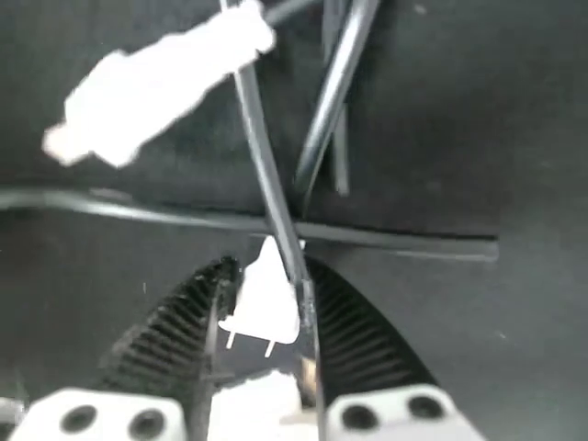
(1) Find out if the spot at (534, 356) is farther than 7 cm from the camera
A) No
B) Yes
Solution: B)
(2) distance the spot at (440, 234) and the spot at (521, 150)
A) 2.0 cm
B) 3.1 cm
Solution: B)
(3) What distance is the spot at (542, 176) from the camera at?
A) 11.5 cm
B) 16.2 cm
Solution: A)
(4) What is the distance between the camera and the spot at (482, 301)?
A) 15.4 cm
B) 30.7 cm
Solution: A)
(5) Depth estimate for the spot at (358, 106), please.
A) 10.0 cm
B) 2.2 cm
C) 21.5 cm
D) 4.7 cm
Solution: A)
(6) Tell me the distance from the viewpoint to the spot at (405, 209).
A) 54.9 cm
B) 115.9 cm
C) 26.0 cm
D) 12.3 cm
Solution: D)
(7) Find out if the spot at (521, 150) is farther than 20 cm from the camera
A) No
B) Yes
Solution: A)
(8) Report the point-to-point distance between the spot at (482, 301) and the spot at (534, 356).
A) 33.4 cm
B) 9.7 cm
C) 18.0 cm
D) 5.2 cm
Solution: D)
